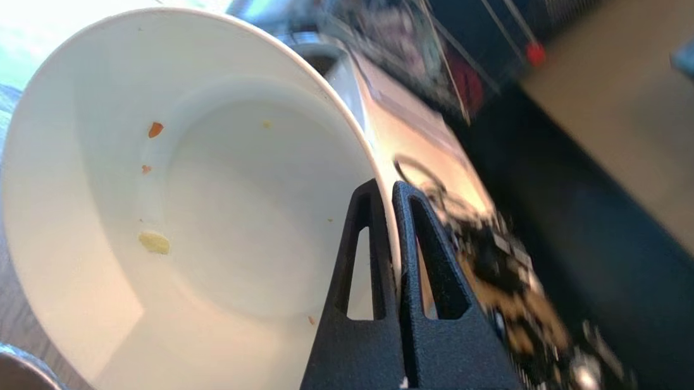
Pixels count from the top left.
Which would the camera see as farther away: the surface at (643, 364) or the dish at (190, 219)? surface at (643, 364)
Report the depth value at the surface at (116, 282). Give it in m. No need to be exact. 0.16
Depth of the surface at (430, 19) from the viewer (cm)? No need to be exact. 107
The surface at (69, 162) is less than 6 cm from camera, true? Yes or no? No.
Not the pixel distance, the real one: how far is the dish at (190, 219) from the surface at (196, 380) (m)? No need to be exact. 0.07
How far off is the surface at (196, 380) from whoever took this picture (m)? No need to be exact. 0.16
